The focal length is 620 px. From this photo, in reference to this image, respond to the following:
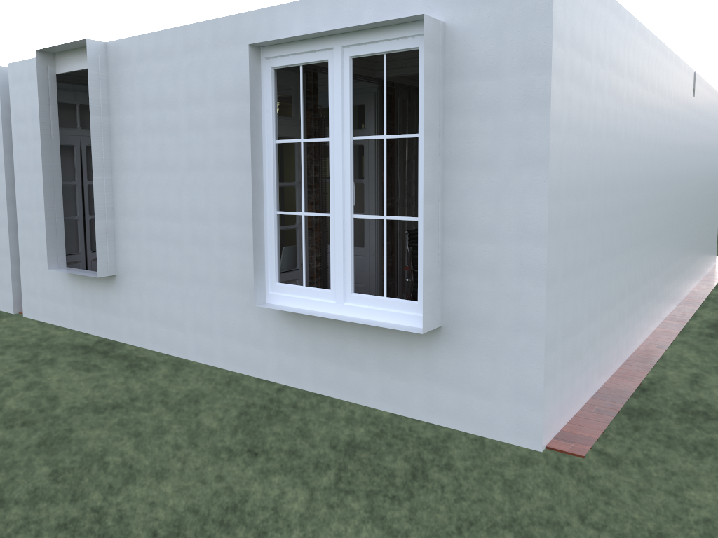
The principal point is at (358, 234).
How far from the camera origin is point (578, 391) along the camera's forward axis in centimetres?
443

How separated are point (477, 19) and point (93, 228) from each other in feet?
20.5

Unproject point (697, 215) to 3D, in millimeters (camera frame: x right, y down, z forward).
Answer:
(4884, -273, 8963)

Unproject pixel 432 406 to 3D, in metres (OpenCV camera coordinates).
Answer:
(0.50, 1.19, 4.27)

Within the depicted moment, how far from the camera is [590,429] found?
163 inches

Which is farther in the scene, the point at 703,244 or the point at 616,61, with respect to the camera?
the point at 703,244

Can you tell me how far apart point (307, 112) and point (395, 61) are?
1.21 metres

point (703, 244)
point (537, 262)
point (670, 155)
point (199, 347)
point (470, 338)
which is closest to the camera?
point (537, 262)

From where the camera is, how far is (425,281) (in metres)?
3.95

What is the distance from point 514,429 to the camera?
3.93 meters

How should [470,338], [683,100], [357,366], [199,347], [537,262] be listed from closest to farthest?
1. [537,262]
2. [470,338]
3. [357,366]
4. [199,347]
5. [683,100]

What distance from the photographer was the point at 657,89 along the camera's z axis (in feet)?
20.1

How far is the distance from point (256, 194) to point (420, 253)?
145 centimetres

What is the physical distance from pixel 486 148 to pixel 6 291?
259 inches

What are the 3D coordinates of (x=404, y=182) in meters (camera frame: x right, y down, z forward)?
(0.77, -0.88, 10.53)

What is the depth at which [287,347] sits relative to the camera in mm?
5021

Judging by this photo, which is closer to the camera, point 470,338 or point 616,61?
point 470,338

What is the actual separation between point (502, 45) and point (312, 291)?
2186 mm

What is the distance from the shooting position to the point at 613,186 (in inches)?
194

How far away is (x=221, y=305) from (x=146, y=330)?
1161mm

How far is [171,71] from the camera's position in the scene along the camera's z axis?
557cm

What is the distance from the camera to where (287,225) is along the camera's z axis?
622 cm

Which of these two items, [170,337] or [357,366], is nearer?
[357,366]
